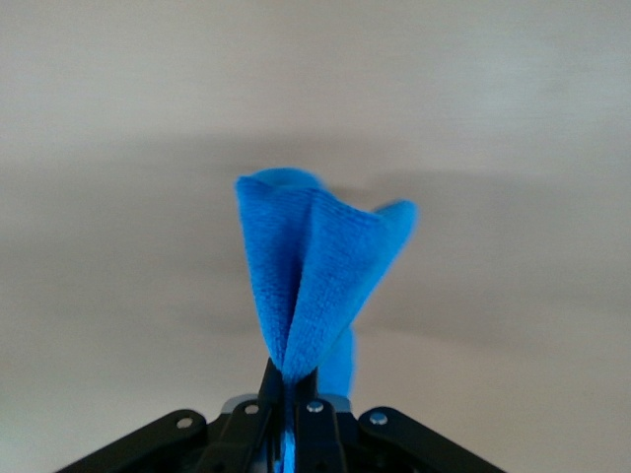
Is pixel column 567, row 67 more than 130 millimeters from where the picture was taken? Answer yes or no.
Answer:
Yes
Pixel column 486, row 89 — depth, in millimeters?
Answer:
That's 275 millimeters.
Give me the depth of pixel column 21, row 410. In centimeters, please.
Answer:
Estimated at 45.9 centimeters.
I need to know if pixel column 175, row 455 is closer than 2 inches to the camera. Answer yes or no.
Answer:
No
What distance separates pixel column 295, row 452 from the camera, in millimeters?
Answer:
Its depth is about 90 millimeters.
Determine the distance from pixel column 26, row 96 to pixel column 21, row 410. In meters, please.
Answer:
My estimate is 0.369 meters.
